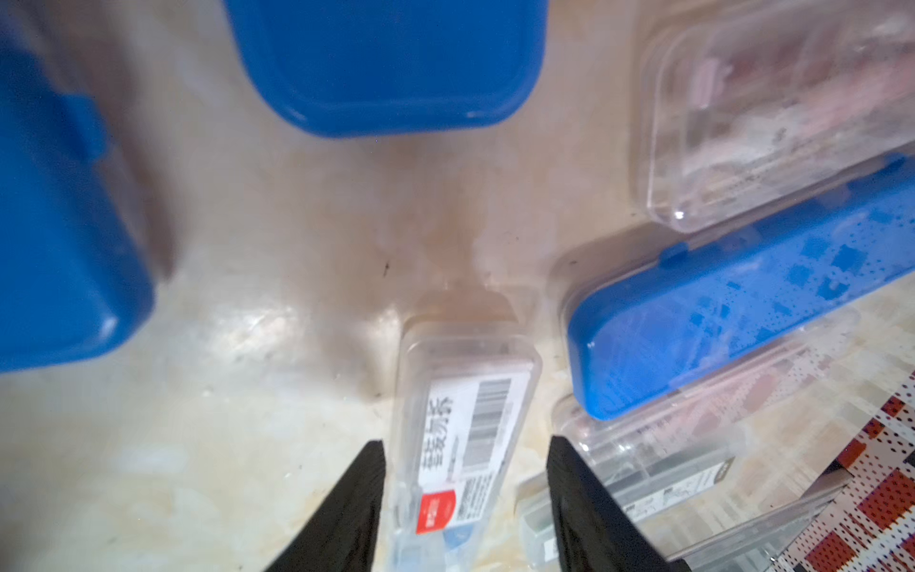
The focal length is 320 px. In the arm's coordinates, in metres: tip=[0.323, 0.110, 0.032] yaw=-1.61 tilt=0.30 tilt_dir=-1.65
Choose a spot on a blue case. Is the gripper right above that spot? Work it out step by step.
Blue case: at (659, 328)
Going straight down, the gripper lands at: (457, 461)
Gap right in the picture ~ 0.067 m
Gap up in the picture ~ 0.032 m
Picture right, in the arm's axes = (cos(yaw), sin(yaw)) = (cos(-1.61), sin(-1.61)) = (-0.039, -0.999)
Picture up, in the arm's axes = (-sin(yaw), cos(yaw)) = (0.999, -0.039)
Move = gap right * picture right + gap up * picture up = 0.067 * (-0.039, -0.999) + 0.032 * (0.999, -0.039) = (0.029, -0.068) m
Goal = tip + move = (0.323, 0.110) + (0.029, -0.068) = (0.352, 0.042) m
Length of the move = sqrt(0.029**2 + (-0.068)**2) = 0.074 m
Lined up (within 0.02 m)? 0.074 >= 0.02, so no
